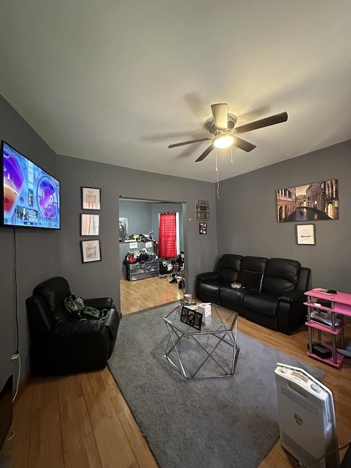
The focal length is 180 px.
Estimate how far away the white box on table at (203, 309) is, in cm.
218.0
